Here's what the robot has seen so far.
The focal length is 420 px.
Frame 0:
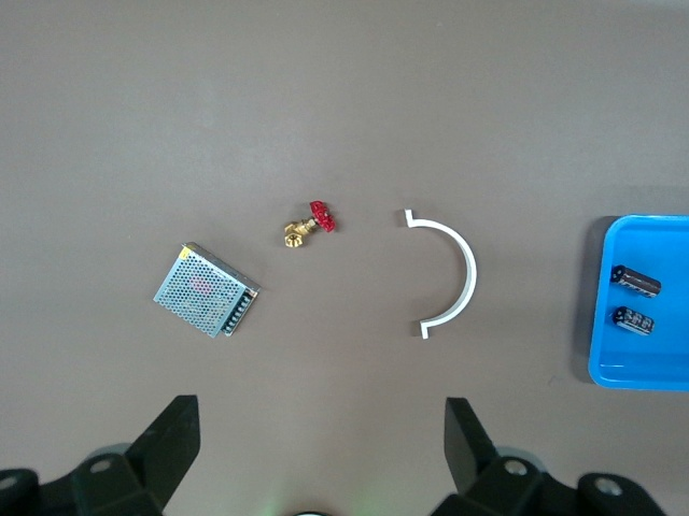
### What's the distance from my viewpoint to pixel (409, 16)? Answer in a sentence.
Along the camera's viewing axis, pixel (409, 16) is 0.587 meters out.

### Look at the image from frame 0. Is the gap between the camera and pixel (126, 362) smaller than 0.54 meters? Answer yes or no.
no

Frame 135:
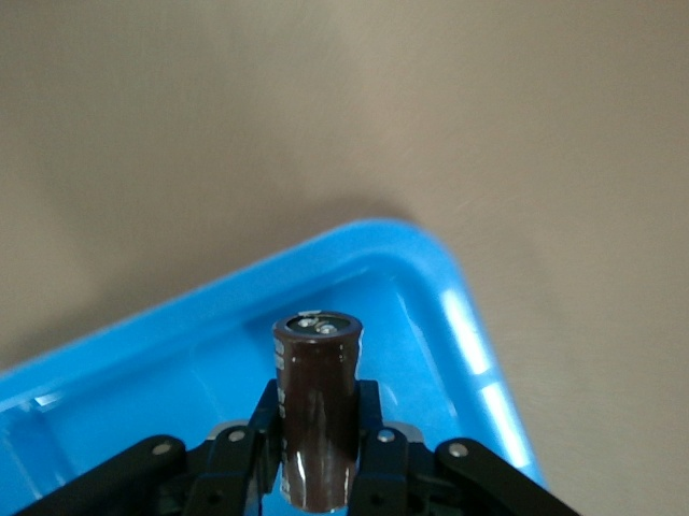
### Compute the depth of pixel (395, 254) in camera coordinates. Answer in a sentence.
Pixel (395, 254) has a depth from the camera of 0.159 meters.

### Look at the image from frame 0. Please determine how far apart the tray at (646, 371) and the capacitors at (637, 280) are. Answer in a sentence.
In the real scene, the tray at (646, 371) and the capacitors at (637, 280) are separated by 0.157 meters, point to point.

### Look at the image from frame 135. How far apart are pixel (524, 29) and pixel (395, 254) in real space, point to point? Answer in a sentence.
The actual distance between pixel (524, 29) and pixel (395, 254) is close to 0.115 meters.

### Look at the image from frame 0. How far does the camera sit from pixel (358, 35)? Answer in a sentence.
The distance between the lens and pixel (358, 35) is 0.593 meters.

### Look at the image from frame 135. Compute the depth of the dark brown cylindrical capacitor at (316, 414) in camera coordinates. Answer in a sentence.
Along the camera's viewing axis, the dark brown cylindrical capacitor at (316, 414) is 0.130 meters out.

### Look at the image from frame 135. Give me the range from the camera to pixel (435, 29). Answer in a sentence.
The distance from the camera to pixel (435, 29) is 0.179 meters.

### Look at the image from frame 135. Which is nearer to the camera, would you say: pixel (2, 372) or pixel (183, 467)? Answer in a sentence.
When pixel (2, 372) and pixel (183, 467) are compared by distance to the camera, the closer is pixel (183, 467).

